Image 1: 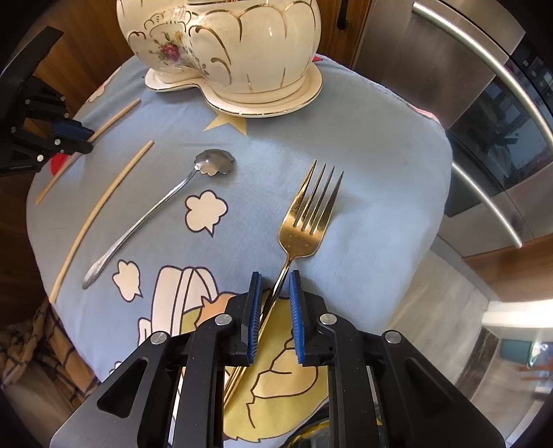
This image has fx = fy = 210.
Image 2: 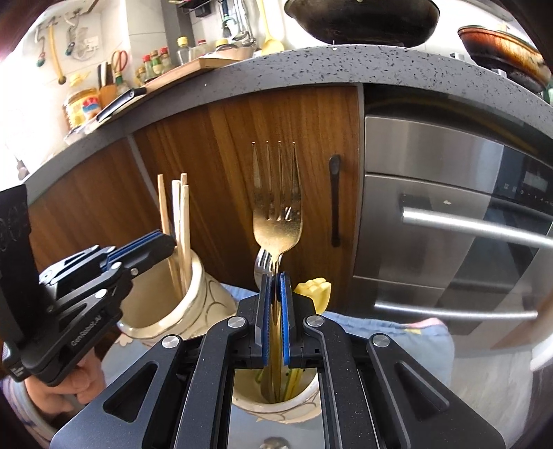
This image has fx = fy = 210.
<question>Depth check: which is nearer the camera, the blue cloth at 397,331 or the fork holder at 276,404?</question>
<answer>The fork holder</answer>
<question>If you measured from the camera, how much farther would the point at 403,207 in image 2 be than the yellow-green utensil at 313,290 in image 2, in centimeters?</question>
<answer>11 centimeters</answer>
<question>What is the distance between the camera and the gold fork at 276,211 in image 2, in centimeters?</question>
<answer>13 centimeters</answer>
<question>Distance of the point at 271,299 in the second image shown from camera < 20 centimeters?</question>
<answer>Yes</answer>
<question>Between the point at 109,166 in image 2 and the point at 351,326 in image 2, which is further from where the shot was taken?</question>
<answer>The point at 109,166 in image 2</answer>
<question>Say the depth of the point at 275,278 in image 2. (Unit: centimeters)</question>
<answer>12 centimeters</answer>
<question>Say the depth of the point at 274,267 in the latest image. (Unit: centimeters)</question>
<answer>13 centimeters</answer>
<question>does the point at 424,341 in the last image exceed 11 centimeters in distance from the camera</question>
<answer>Yes</answer>
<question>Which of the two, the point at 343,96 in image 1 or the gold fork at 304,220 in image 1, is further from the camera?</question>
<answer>The point at 343,96 in image 1</answer>
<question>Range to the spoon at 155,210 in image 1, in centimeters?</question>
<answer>14 centimeters</answer>
